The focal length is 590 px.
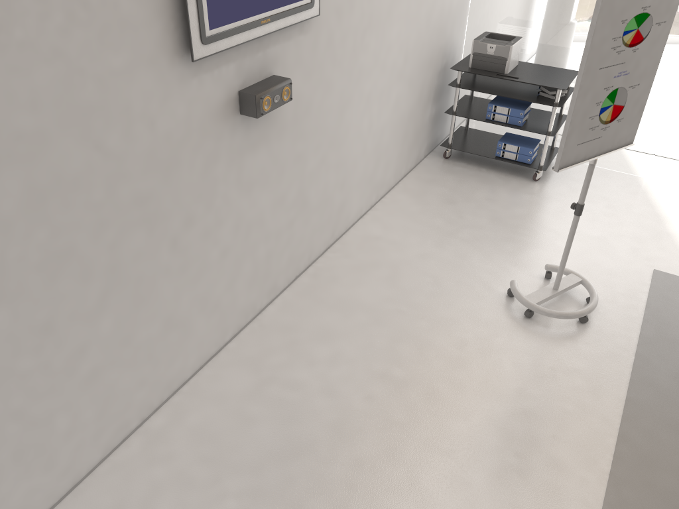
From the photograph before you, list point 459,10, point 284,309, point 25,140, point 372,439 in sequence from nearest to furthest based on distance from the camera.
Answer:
point 25,140 < point 372,439 < point 284,309 < point 459,10

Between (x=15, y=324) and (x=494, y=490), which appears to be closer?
(x=15, y=324)

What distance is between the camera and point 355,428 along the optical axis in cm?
296

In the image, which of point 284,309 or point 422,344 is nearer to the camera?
point 422,344

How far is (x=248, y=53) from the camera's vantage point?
2818mm

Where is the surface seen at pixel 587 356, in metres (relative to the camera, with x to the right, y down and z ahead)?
(1.44, 0.60, 3.42)

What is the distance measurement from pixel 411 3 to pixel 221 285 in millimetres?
2548

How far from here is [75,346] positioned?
2412mm

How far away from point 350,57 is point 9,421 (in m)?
2.74

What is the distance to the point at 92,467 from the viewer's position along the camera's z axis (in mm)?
2731

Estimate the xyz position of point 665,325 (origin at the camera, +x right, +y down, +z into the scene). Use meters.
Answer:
(2.03, 0.44, 3.66)

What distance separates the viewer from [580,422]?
303 cm

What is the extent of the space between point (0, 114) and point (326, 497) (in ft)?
6.56

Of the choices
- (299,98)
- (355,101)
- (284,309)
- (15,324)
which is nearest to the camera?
(15,324)

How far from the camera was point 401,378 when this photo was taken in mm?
3251

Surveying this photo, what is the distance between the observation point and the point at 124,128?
7.52 ft

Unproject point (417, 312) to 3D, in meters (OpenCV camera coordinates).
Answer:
(0.49, 0.37, 3.72)

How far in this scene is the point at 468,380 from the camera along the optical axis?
10.7ft

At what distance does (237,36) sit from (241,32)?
0.03 metres

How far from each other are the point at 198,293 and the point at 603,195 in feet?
12.0

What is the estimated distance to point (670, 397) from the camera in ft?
10.4

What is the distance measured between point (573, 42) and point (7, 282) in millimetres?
4805

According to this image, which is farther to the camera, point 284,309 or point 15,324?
point 284,309
